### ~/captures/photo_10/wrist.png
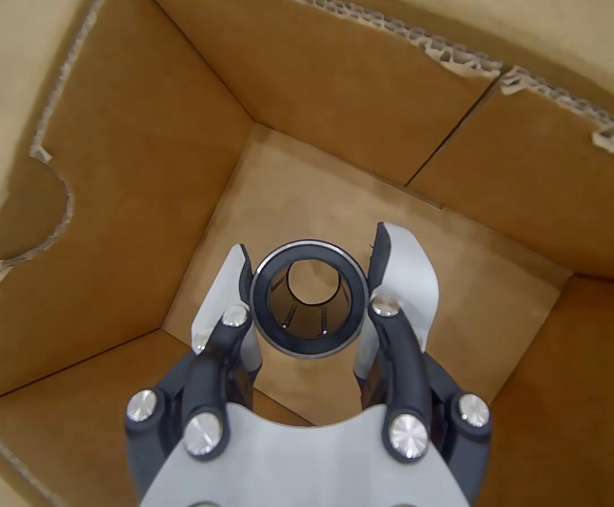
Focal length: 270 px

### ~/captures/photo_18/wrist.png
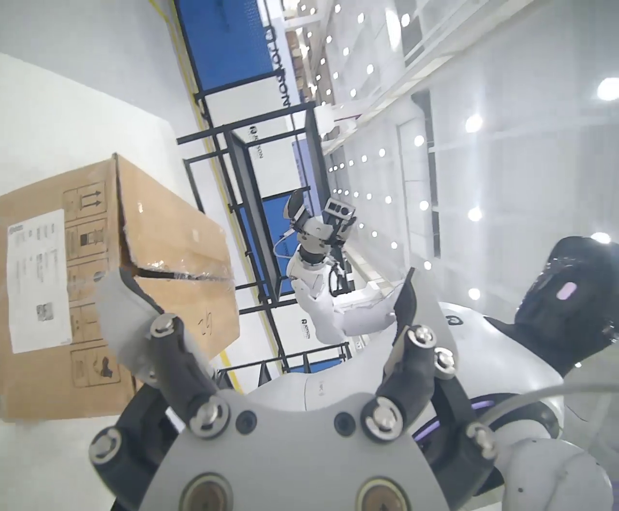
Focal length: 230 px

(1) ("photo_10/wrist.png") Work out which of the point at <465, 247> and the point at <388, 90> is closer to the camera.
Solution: Going with the point at <388, 90>.
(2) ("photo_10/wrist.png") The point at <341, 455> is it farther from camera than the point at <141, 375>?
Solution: nope
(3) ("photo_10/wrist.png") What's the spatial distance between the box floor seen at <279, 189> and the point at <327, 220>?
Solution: Roughly 5.0 centimetres in a straight line.
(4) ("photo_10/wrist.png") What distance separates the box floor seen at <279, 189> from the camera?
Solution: Looks like 23.4 centimetres.
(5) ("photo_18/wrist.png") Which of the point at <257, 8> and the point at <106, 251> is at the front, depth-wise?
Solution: Pretty sure it's the point at <106, 251>.
